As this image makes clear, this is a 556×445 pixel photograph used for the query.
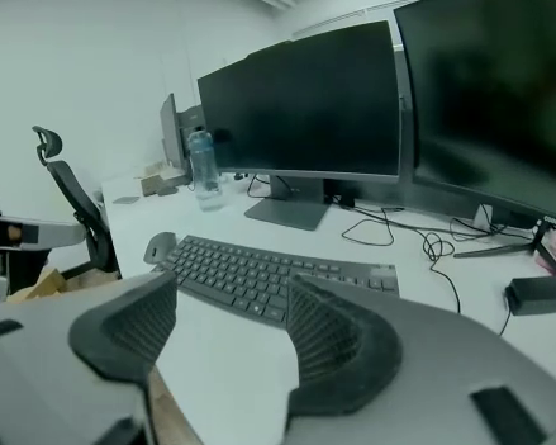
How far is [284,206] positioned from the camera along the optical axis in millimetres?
572

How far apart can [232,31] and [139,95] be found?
5.118 ft

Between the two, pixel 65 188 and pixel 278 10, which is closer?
pixel 65 188

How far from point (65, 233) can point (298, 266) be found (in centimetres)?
32.5

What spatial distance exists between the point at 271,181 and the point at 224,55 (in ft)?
7.253

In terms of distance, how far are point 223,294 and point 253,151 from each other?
375mm

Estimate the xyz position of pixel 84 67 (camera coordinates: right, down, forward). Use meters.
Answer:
(-1.505, -1.188, 0.702)

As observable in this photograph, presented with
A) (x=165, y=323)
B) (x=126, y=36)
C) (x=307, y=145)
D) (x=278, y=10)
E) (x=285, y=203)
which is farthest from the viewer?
(x=278, y=10)

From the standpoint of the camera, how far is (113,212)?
620 mm

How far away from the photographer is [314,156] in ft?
1.431

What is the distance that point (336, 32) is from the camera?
0.269 metres

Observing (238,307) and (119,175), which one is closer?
(238,307)

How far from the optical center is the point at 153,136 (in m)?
1.387

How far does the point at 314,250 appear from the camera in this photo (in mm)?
402

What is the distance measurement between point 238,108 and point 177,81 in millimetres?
1656

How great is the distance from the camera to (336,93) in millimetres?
341

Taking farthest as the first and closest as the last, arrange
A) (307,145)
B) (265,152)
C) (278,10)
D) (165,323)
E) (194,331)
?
(278,10) > (265,152) > (307,145) > (194,331) > (165,323)

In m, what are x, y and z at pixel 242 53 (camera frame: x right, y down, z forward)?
(-0.358, -2.151, 1.855)

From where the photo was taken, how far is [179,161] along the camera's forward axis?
701mm

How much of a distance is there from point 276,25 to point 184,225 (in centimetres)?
353.0

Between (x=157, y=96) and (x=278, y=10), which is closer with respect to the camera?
(x=157, y=96)

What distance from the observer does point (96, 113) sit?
3.077ft

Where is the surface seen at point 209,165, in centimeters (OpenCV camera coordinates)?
(-20.2, -16.9, 52.9)
